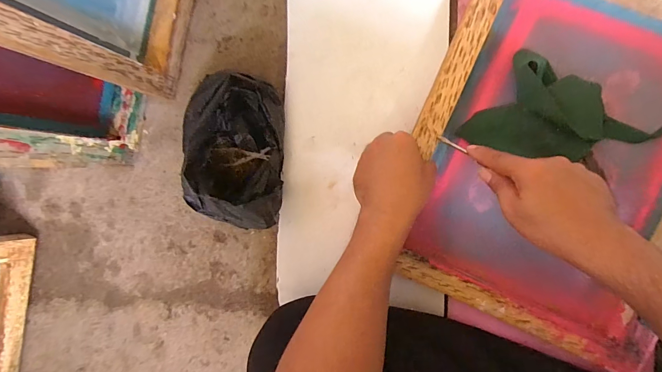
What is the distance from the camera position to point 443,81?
0.437m

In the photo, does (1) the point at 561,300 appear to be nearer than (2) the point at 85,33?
No

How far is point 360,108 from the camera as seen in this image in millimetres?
485

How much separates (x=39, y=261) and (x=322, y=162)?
485mm

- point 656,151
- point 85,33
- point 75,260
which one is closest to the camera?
point 85,33

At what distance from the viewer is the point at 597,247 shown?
28.9 centimetres

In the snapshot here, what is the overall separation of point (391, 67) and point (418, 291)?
323 mm

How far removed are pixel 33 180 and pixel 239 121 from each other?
0.371 metres

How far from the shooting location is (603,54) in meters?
0.435

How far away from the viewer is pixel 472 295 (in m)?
0.442

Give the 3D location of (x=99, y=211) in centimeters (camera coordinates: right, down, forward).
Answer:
(-37.0, 4.1, 54.0)

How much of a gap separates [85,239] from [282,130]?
0.372 metres

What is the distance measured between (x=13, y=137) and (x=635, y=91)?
0.729 m

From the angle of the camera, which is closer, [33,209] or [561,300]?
[561,300]

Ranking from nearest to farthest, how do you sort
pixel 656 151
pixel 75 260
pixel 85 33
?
pixel 85 33, pixel 656 151, pixel 75 260

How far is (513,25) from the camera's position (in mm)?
455

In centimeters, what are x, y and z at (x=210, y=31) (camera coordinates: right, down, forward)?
(-18.1, -23.3, 50.8)

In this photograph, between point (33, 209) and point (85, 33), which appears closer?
point (85, 33)

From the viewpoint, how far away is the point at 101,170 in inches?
20.74

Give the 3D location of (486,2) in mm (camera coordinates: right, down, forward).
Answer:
(197, -232, 427)

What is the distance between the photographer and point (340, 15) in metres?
0.484

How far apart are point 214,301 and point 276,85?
0.348 meters

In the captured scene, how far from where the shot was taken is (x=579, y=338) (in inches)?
16.50
